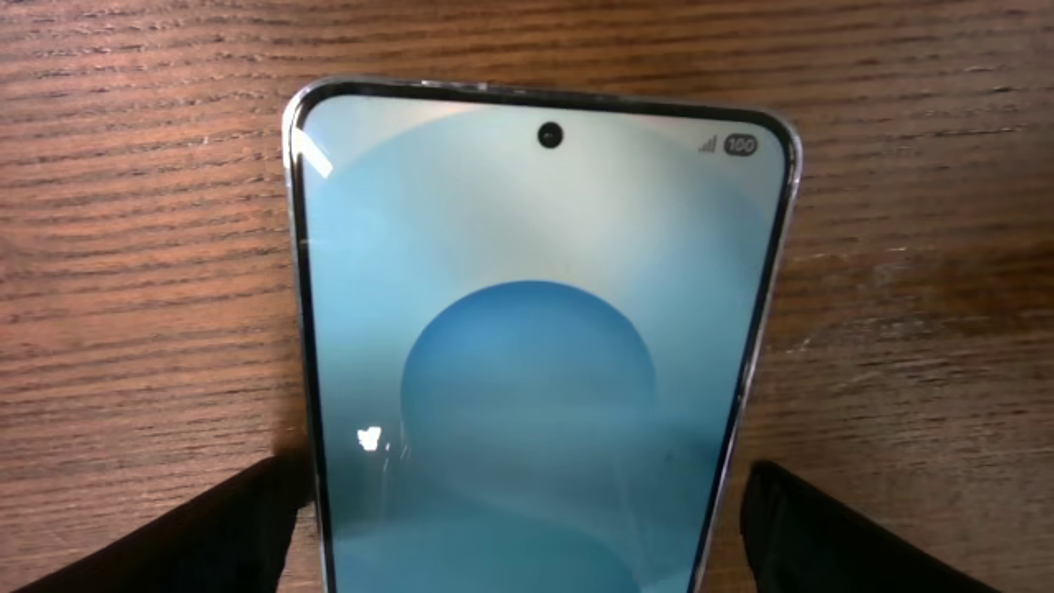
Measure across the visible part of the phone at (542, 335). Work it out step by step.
Physical size ≈ 7.4 cm
Endpoints: (303, 335), (758, 335)
Size in pixels = 758 - 303 = 455 px
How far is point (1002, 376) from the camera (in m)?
0.10
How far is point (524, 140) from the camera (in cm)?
7.4
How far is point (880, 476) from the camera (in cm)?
10.5
